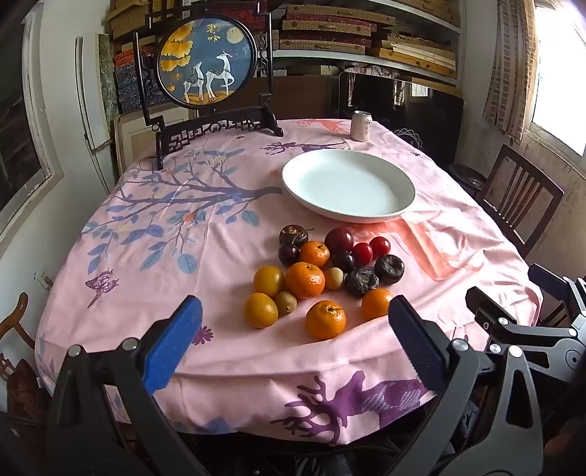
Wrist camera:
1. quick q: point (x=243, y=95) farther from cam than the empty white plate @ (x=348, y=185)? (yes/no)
Yes
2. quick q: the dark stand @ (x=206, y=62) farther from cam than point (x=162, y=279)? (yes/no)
Yes
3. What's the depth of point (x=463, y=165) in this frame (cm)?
127.9 cm
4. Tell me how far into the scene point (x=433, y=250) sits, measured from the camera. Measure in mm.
313 mm
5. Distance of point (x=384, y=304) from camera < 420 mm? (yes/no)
Yes
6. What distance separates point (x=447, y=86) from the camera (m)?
1.083 m
